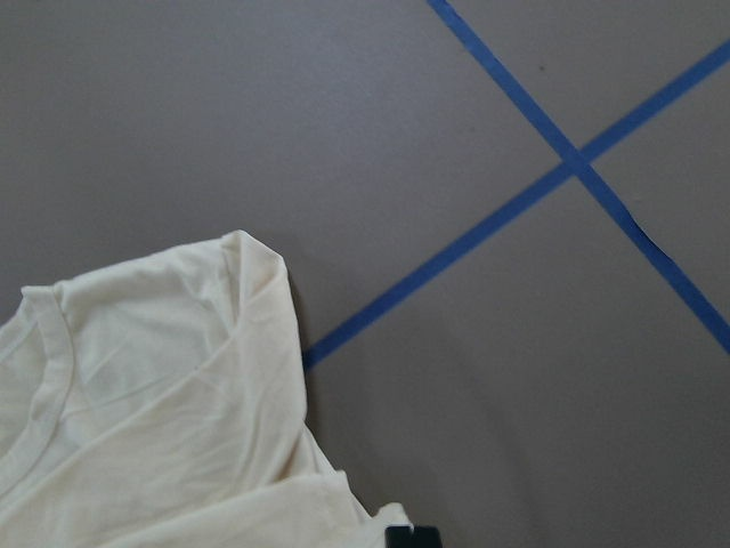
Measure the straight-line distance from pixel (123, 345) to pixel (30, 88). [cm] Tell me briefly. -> Straight-line distance, pixel (123, 345) to pixel (30, 88): 19.8 centimetres.
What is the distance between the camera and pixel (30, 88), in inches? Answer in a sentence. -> The camera sees pixel (30, 88) at a depth of 14.2 inches.
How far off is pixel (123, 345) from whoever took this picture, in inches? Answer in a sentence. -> From the viewpoint of this photo, pixel (123, 345) is 12.3 inches away.
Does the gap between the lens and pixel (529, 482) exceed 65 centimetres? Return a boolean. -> false
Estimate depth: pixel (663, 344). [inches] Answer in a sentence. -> In this image, the depth of pixel (663, 344) is roughly 11.0 inches.
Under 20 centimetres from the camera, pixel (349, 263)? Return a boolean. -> false
